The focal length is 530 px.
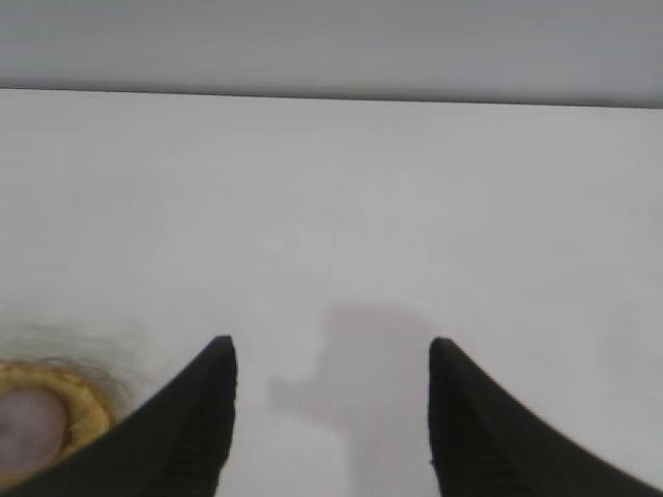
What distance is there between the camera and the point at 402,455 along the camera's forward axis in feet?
1.440

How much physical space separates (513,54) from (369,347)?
287 mm

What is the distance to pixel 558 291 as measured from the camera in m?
0.467

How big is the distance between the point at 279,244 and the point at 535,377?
248 mm

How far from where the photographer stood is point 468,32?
44.9 cm

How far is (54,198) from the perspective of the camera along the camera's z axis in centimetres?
50.6

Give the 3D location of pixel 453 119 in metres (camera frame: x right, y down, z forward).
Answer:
(0.114, -0.114, 0.513)

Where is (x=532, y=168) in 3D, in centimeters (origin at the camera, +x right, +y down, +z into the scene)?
(18.4, -6.5, 49.7)

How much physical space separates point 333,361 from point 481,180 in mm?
215

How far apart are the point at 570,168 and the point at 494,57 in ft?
0.407

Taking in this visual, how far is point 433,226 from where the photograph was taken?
48.6cm

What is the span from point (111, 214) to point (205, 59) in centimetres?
17.1

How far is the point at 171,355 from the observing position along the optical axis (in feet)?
1.521

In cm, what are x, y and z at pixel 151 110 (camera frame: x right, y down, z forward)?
(-18.1, -12.6, 53.0)

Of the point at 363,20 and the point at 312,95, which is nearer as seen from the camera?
the point at 363,20

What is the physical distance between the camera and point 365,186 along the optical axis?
499 millimetres

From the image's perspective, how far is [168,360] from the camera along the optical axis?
0.463 m

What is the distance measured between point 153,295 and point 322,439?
0.194 meters

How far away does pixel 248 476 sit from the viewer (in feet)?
1.441
